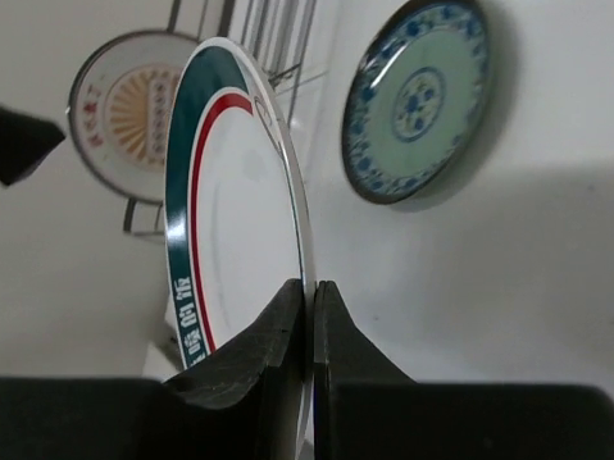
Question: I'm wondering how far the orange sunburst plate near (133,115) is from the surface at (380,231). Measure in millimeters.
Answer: ~346 millimeters

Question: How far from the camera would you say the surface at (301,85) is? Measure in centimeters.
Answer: ~53.0 centimeters

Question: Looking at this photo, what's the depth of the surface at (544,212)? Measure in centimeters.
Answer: ~24.0 centimeters

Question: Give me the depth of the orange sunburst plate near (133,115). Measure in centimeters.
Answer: ~56.8 centimeters

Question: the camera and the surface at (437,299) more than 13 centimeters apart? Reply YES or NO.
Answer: YES

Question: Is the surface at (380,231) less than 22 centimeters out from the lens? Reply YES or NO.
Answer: NO

